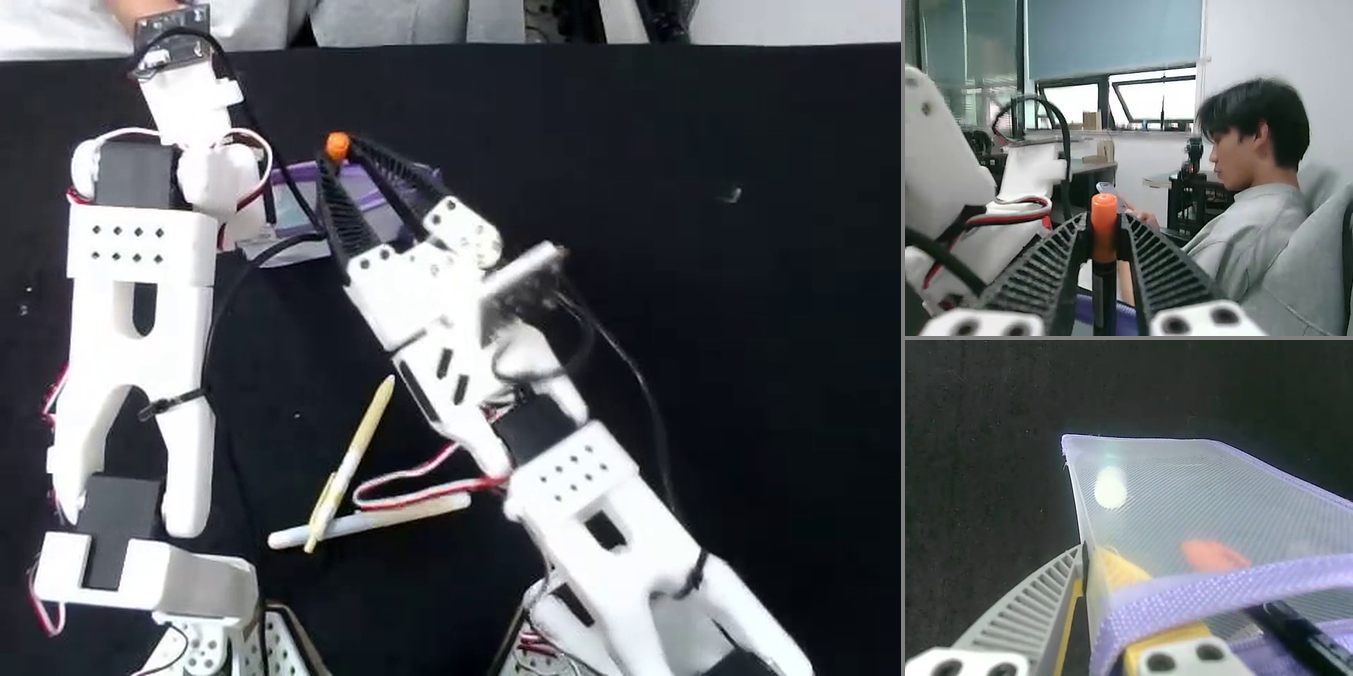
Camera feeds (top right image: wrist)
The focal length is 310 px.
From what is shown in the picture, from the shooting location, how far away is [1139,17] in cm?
231.7

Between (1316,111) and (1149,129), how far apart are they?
112.2 cm

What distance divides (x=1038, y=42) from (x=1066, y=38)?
0.373 m

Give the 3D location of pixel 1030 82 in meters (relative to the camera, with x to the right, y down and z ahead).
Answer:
(-1.007, -0.819, 3.036)

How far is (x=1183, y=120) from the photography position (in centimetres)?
226.3

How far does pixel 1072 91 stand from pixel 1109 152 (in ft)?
2.317

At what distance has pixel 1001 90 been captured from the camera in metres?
3.015

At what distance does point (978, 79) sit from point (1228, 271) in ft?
10.383

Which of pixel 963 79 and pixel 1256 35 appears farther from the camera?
pixel 963 79

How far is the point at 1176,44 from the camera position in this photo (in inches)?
86.14

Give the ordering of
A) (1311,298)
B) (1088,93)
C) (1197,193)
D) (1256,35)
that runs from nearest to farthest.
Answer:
(1311,298) → (1197,193) → (1256,35) → (1088,93)

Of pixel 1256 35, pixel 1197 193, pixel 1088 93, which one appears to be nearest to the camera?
pixel 1197 193

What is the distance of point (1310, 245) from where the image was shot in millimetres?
481

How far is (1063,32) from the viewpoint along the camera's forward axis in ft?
8.994

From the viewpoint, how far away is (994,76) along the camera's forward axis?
118.16 inches

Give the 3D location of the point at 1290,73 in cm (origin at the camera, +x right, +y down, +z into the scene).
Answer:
(87.6, -53.8, 179.4)

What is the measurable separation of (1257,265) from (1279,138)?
27.2 cm

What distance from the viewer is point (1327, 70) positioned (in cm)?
168.9

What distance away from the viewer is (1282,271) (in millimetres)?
495

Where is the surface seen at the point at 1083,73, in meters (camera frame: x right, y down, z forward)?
(-0.443, -0.797, 2.667)

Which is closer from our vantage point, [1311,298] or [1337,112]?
[1311,298]

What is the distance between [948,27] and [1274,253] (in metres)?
3.467

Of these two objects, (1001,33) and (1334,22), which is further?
(1001,33)
